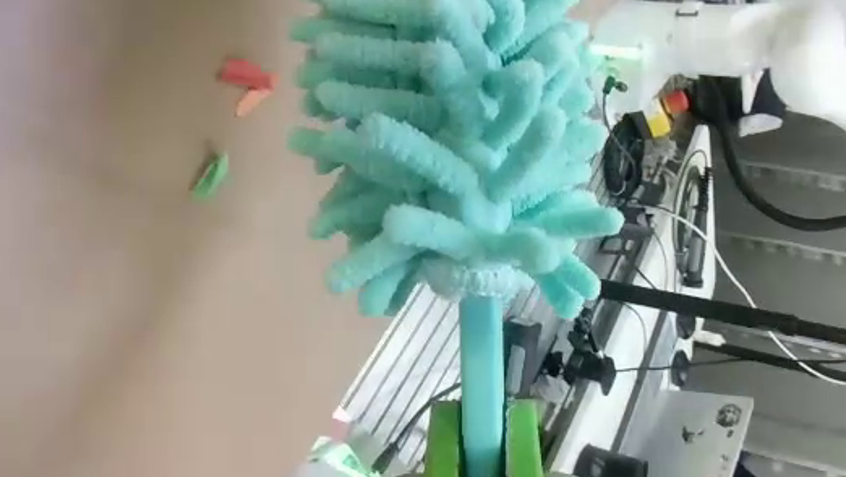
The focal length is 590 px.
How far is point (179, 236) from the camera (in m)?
0.24
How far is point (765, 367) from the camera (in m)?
2.77
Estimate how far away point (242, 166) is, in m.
0.27
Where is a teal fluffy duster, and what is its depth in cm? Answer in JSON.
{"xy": [446, 67], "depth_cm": 10.6}
